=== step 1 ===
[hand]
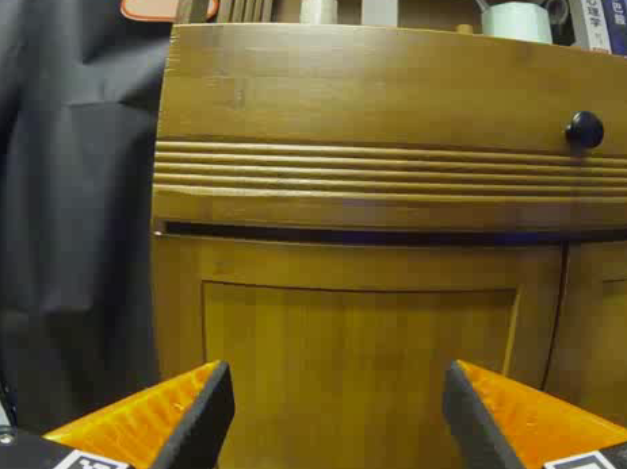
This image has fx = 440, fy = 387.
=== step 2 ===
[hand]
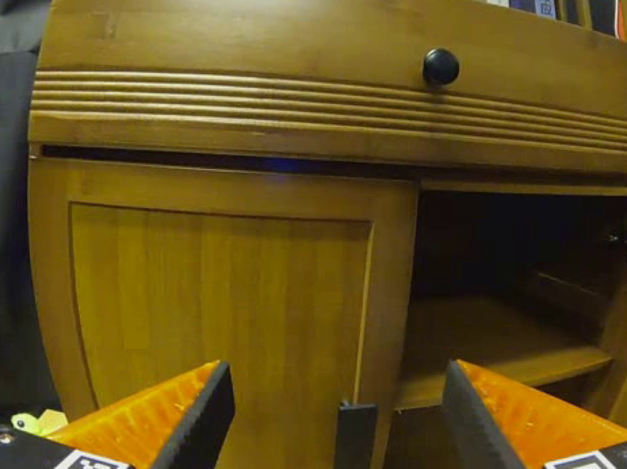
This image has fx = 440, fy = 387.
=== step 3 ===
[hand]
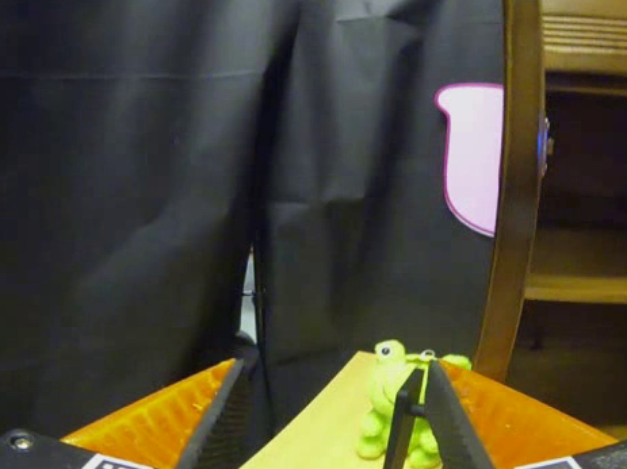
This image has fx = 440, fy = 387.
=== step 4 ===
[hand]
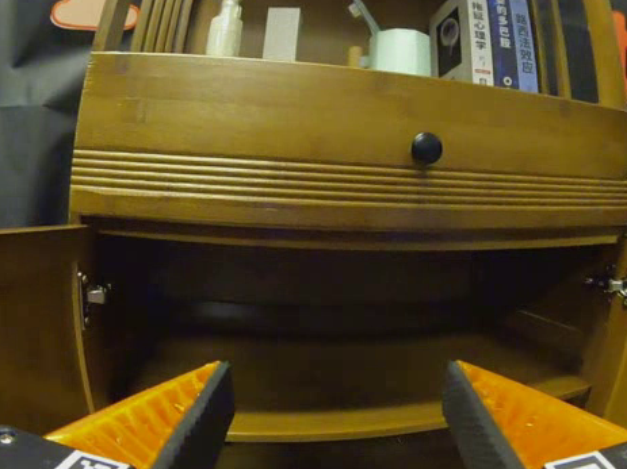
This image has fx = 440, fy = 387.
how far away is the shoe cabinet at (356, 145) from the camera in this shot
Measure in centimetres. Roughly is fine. 32 centimetres from the camera.
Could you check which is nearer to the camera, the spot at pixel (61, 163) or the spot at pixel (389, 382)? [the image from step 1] The spot at pixel (389, 382) is closest.
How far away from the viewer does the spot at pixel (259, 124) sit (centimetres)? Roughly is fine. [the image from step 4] I'd estimate 31 centimetres.
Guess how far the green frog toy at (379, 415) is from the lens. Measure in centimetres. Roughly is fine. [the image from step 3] Estimated at 61 centimetres.
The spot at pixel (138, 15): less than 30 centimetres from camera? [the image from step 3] No
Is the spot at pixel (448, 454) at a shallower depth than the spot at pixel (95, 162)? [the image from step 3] Yes
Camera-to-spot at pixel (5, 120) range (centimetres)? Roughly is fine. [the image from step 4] The spot at pixel (5, 120) sits about 57 centimetres away.
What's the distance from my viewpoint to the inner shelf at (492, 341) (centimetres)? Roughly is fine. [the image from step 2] 45 centimetres, roughly.
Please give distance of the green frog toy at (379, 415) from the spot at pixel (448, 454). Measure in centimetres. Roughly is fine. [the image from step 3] Roughly 56 centimetres in a straight line.
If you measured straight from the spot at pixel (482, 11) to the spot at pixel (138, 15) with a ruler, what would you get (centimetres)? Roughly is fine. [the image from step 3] My estimate is 57 centimetres.
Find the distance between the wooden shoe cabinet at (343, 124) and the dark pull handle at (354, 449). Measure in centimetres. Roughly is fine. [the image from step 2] ~29 centimetres
